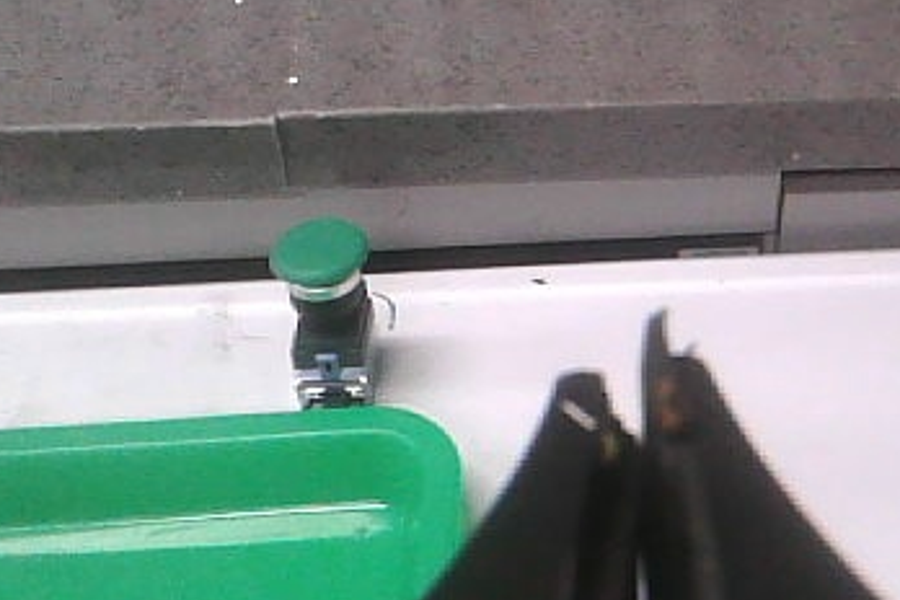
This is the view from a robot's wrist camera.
The green cap width? Give it in m.
Answer:
~0.038 meters.
What depth would a depth sensor at the camera report for the green cap? Give it in m.
Answer:
~0.509 meters.
